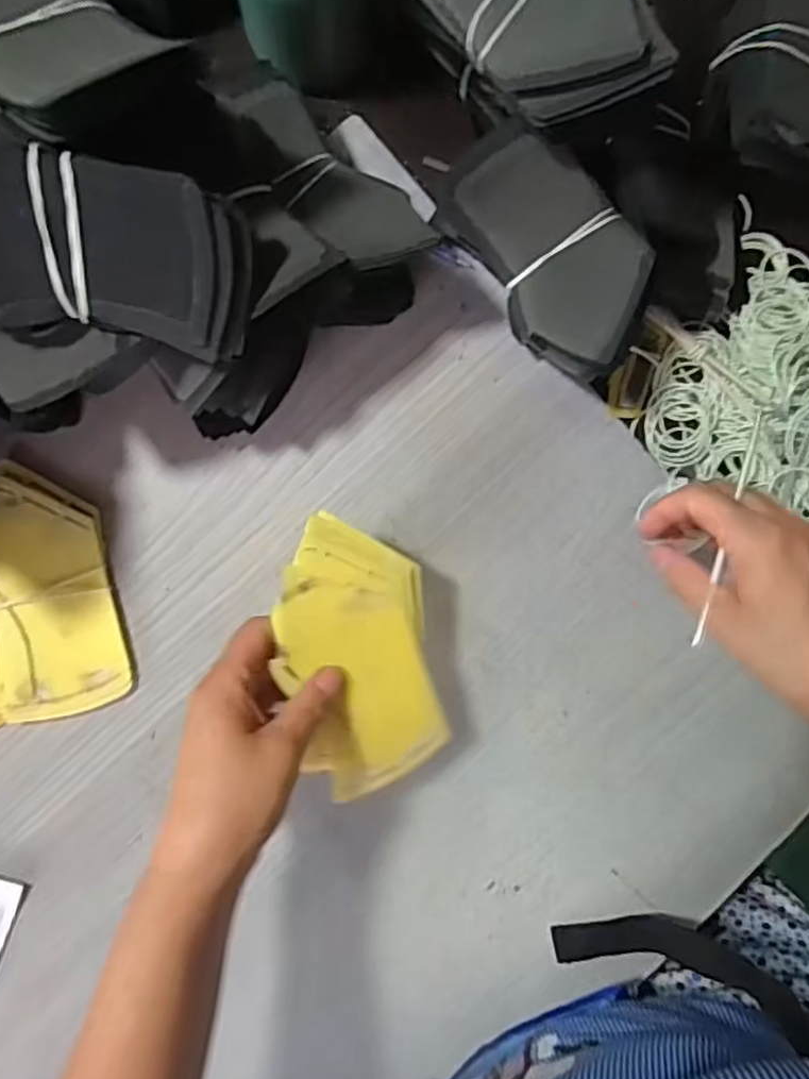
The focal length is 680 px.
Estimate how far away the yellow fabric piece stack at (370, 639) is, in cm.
39.7
